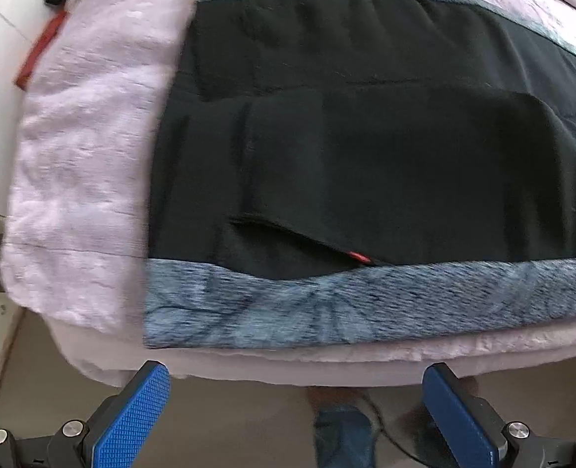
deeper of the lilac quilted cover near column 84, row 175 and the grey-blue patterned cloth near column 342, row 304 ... the lilac quilted cover
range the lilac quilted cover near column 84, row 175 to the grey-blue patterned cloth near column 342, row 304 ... 24 cm
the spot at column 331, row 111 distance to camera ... 22 cm
